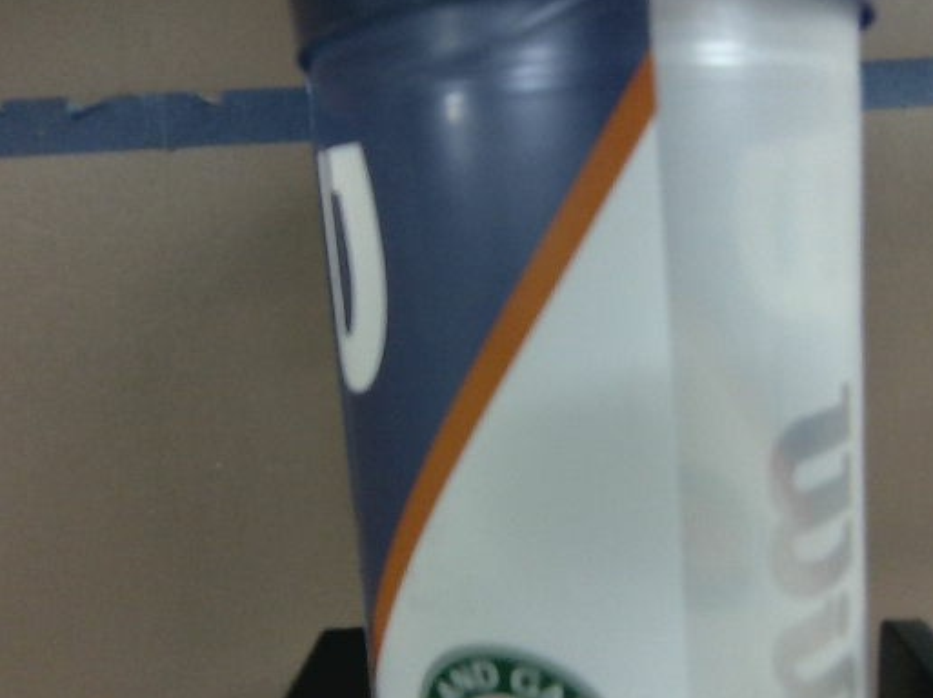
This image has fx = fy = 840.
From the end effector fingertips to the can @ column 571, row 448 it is 3.3 inches.
